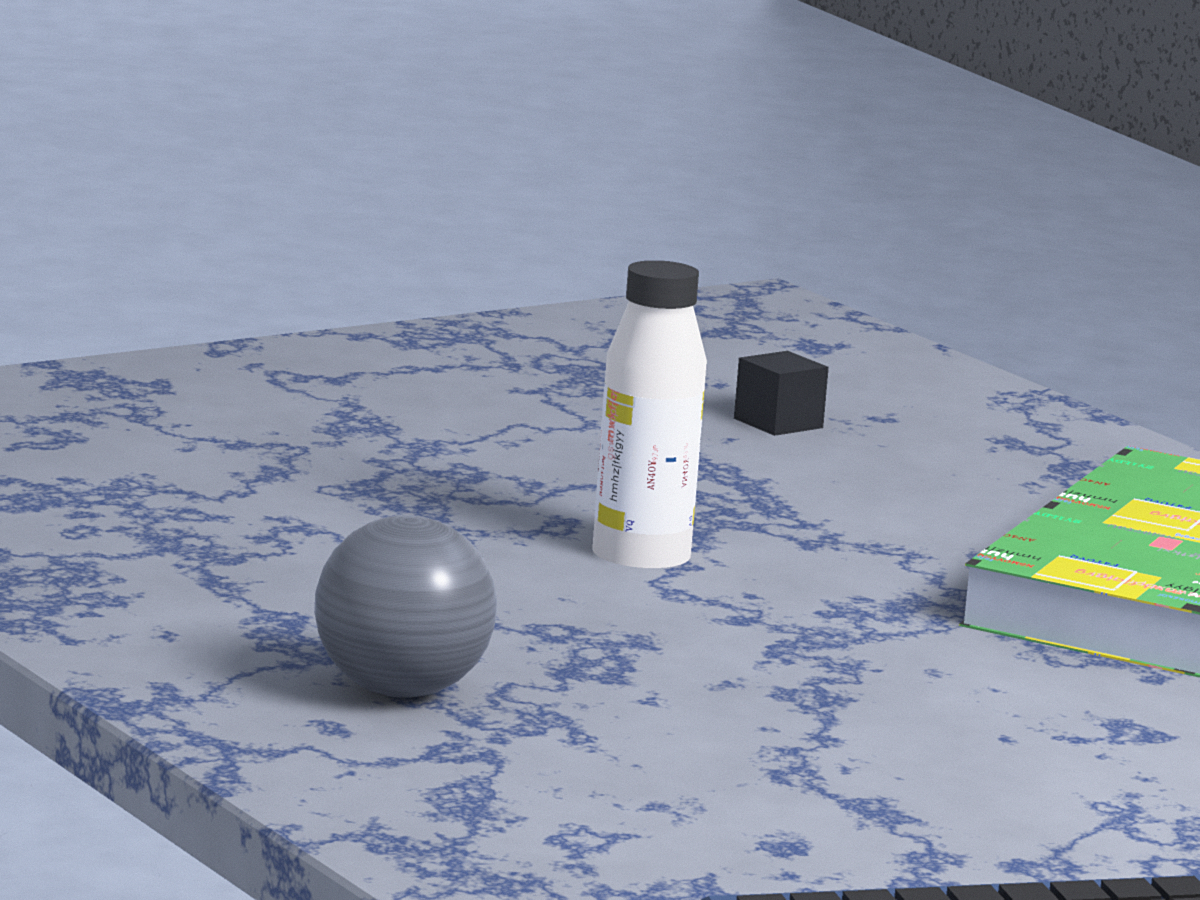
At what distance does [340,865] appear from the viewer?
157.0cm

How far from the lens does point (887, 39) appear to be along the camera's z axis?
6554mm

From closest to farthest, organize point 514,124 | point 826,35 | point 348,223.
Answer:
1. point 348,223
2. point 514,124
3. point 826,35

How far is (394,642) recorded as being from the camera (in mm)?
1699

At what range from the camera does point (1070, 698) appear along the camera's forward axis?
179.1 centimetres

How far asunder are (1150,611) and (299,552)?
35.7cm

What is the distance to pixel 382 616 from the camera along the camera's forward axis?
169.8 cm

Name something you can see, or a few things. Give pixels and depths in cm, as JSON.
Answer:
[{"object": "bottle", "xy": [651, 421], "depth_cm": 189.1}]

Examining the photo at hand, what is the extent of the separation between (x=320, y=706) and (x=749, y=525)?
0.316 m

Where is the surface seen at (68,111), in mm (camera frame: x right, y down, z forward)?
(-677, -431, 5735)

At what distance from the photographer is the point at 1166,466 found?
2.014 metres

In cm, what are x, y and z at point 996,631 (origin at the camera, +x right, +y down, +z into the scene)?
(16.4, 7.5, 186.0)

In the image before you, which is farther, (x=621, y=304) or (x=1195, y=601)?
(x=621, y=304)

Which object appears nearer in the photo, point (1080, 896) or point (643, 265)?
point (1080, 896)

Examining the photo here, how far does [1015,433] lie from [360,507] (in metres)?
0.355

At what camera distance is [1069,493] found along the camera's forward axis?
6.442 ft

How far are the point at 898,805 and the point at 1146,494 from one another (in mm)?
351

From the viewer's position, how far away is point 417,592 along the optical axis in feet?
5.571
